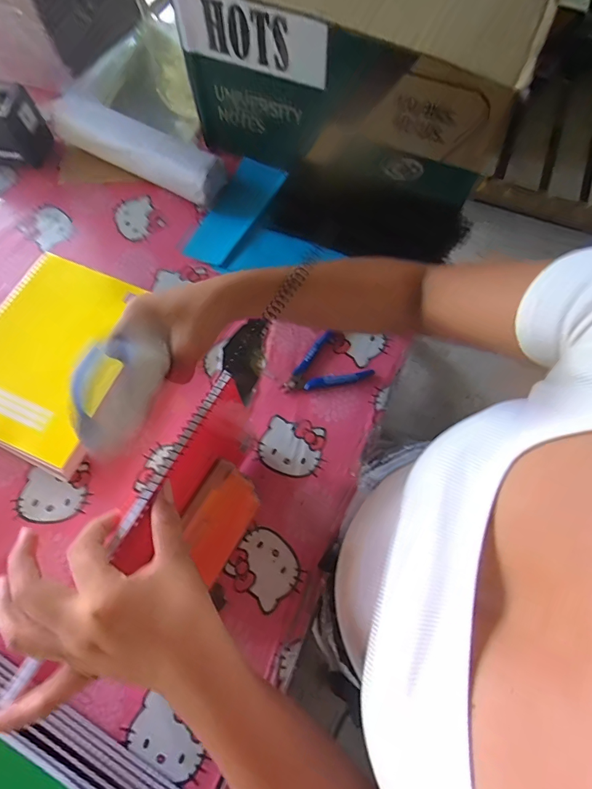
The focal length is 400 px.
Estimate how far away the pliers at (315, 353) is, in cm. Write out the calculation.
Edge pixels: (334, 334), (285, 387)
Actual size across the view ~ 9.5 cm
Apparent size = sqrt((334 - 285)**2 + (387 - 334)**2) = 72 px
Distance = focal length * actual size / apparent size = 400 * 9.5 / 72 = 52.8 cm
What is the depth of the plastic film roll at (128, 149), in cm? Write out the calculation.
Edge pixels: (52, 107), (223, 188)
Actual size across the view ~ 30.2 cm
Apparent size = sqrt((223 - 52)**2 + (188 - 107)**2) = 189 px
Distance = focal length * actual size / apparent size = 400 * 30.2 / 189 = 63.9 cm
